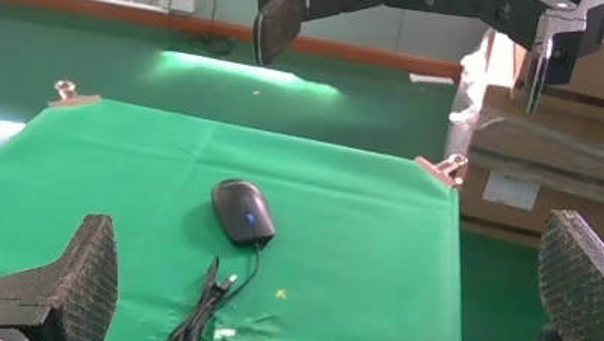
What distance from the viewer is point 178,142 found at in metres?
0.875

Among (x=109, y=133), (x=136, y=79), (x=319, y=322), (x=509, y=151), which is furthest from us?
(x=136, y=79)

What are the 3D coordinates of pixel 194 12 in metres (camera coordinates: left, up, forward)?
(0.494, 0.719, 3.026)

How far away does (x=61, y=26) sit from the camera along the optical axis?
3.000 metres

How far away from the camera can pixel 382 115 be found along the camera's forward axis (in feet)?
8.381

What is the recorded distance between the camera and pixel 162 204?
754 millimetres

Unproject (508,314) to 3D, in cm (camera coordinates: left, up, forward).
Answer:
(-53.4, -37.5, 169.8)

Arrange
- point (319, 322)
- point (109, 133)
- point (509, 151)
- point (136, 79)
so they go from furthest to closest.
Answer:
point (136, 79) → point (509, 151) → point (109, 133) → point (319, 322)

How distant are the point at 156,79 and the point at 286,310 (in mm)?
2141

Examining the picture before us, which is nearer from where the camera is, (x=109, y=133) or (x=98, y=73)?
(x=109, y=133)

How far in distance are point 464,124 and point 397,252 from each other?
126.8cm

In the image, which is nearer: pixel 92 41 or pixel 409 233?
pixel 409 233

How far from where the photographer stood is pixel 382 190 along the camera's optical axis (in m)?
0.837

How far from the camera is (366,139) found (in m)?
2.392

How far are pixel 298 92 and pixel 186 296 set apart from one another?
207.1 cm

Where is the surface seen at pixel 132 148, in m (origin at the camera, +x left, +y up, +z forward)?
(0.221, 0.028, 0.853)

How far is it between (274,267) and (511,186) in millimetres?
1308

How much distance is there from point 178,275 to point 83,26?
2.640 meters

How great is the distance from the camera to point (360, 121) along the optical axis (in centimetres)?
249.1

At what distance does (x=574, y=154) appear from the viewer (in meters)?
1.749

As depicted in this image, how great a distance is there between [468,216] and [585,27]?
1723 mm

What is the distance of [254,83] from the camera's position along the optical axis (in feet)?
8.828

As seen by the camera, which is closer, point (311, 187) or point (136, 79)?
point (311, 187)
